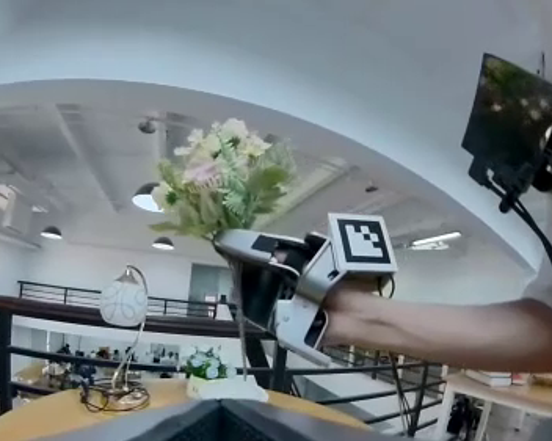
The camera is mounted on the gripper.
Locate a bouquet and estimate the distance from the camera (meters). Format: JSON
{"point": [220, 181], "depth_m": 0.3}
